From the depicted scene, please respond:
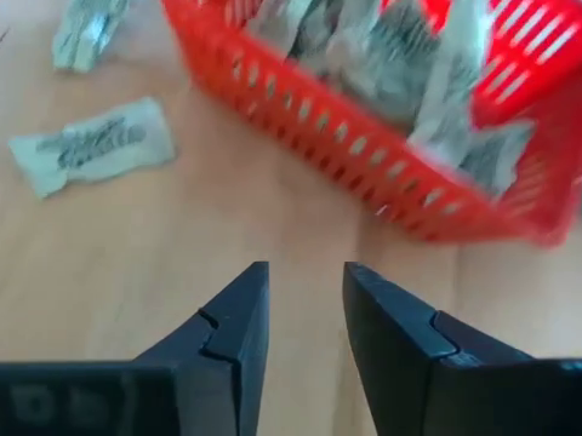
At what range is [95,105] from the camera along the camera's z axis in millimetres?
155

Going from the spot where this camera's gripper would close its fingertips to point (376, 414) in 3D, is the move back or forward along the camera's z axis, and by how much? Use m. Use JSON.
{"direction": "back", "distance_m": 0.023}

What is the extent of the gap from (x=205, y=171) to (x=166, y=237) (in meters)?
0.03

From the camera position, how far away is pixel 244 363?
61mm

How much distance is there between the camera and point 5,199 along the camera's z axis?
136 millimetres

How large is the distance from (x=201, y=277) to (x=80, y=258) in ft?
0.14

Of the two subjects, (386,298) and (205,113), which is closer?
(386,298)

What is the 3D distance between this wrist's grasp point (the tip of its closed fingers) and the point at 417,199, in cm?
4.8

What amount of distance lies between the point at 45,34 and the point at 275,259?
0.14 meters

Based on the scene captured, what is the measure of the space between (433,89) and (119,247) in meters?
0.12

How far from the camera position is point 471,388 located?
0.175ft

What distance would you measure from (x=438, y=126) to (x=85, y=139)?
12.2 centimetres

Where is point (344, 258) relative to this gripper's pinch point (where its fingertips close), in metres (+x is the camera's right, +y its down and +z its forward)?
(0.014, -0.002, 0.045)

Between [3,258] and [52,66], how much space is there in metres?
0.08

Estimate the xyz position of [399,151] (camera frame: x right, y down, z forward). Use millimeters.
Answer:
(31, -19, 114)

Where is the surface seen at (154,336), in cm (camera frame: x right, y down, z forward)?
(-4.5, 3.9, 12.9)

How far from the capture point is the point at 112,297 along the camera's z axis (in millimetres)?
131

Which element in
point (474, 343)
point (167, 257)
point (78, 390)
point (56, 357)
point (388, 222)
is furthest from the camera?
point (388, 222)

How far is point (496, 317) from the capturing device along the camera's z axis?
0.520 feet

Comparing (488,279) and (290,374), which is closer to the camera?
(290,374)

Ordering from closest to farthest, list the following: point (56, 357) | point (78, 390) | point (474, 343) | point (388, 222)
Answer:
point (78, 390) < point (474, 343) < point (56, 357) < point (388, 222)

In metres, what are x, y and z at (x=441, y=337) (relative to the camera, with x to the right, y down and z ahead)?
(0.025, 0.020, 0.067)

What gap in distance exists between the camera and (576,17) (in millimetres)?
154

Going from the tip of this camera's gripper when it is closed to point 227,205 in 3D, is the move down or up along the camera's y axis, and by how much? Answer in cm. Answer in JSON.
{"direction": "up", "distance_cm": 2.3}

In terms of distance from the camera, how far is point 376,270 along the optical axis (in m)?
0.15

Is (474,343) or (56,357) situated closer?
(474,343)

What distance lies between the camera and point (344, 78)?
0.14 meters
